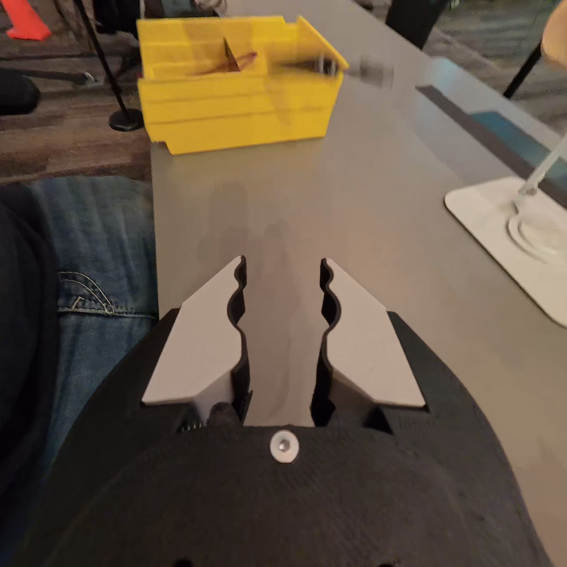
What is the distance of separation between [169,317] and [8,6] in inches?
152.77

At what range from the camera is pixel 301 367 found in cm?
22.9

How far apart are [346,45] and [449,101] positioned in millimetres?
355

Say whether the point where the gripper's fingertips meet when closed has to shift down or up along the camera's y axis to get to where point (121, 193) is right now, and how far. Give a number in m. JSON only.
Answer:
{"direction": "up", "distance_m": 0.113}

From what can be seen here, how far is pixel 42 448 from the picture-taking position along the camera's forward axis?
0.660 ft

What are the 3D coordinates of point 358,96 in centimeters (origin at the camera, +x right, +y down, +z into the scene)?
(16.1, -40.3, 51.2)

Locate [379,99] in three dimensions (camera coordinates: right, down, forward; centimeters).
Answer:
(20.6, -39.3, 50.7)

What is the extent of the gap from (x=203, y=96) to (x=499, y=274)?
44.5 centimetres

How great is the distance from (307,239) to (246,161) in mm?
182

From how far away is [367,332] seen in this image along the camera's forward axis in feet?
0.27

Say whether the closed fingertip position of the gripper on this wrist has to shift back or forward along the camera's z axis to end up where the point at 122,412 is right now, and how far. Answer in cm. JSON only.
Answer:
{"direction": "back", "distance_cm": 9.3}

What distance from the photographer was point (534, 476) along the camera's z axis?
0.20 meters

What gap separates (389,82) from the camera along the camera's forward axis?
1.810 ft

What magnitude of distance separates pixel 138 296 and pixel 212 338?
0.27m

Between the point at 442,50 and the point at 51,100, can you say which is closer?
the point at 51,100

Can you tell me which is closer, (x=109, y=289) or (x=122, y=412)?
(x=122, y=412)

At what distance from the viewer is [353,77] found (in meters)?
0.56

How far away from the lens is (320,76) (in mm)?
336

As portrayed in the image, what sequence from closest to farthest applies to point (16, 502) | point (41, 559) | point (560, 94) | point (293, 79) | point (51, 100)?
point (41, 559)
point (16, 502)
point (293, 79)
point (51, 100)
point (560, 94)

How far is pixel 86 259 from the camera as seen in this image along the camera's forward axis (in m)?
0.27

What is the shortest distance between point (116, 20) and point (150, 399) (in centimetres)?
243.6

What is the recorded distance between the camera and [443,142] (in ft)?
1.43

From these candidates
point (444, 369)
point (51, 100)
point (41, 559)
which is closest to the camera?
point (41, 559)

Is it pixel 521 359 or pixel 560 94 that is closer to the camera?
pixel 521 359

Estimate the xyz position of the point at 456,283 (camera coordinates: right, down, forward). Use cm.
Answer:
(20.7, 0.0, 28.5)

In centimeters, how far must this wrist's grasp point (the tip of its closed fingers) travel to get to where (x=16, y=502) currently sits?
28.2

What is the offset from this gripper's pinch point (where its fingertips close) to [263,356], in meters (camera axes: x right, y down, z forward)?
(-0.020, 0.086, 0.080)
